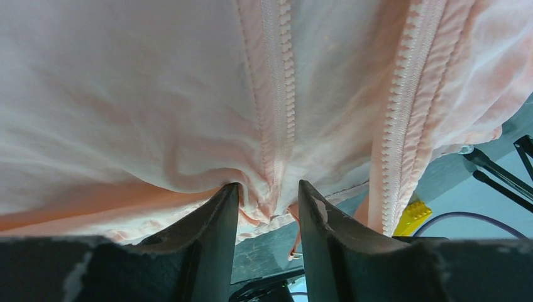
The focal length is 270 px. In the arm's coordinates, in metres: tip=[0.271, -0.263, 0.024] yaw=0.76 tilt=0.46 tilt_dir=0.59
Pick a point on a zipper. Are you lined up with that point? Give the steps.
Zipper: at (404, 92)
Where the gripper would land: (263, 178)
Error right in the picture ≈ 0.059 m
Error up in the picture ≈ 0.054 m
Picture right, in the arm's axes = (cos(yaw), sin(yaw)) = (cos(0.76), sin(0.76)) = (0.725, 0.689)
Picture up, in the arm's axes = (-sin(yaw), cos(yaw)) = (-0.689, 0.725)
Move = error right × picture right + error up × picture up = 0.059 × (0.725, 0.689) + 0.054 × (-0.689, 0.725) = (0.006, 0.080) m
Target = tip + move = (0.271, -0.263) + (0.006, 0.080) = (0.277, -0.183) m
Length of the move = √(0.006² + 0.080²) = 0.080 m
Lined up (within 0.02 m)? 0.080 ≥ 0.02, so no
